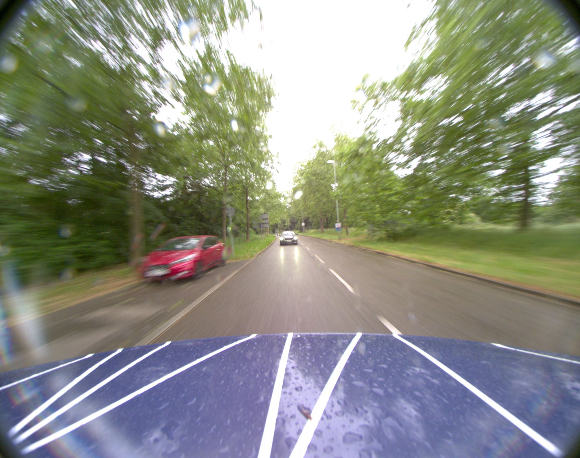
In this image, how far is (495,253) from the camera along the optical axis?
25.6ft

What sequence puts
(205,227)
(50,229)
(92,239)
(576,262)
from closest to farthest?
1. (576,262)
2. (50,229)
3. (92,239)
4. (205,227)

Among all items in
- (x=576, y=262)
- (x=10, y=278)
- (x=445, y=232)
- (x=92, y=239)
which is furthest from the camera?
(x=445, y=232)

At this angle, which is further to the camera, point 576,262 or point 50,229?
point 50,229

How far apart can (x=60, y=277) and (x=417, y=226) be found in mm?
19659

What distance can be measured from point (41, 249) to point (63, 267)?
1.60 meters

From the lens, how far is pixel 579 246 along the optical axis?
5892mm

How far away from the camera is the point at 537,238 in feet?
23.5

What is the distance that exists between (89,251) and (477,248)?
17566 mm

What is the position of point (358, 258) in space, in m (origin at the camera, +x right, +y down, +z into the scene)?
(3.35, 1.37, 10.10)

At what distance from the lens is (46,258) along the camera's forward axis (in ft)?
24.1

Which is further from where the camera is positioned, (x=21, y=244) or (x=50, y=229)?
(x=50, y=229)

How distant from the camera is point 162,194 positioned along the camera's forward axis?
71.0 feet

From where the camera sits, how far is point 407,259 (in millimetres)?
8803

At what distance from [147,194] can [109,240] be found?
3891 millimetres

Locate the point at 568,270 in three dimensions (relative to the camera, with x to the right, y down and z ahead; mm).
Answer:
(7155, 1012, 5249)

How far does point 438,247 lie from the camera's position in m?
10.5

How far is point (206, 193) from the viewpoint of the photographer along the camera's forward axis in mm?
24285

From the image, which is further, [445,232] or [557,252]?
[445,232]

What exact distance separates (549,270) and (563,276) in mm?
588

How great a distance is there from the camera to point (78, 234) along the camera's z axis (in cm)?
1015

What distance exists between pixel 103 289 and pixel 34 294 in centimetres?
217

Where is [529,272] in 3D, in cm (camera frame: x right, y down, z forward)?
(618, 106, 529)
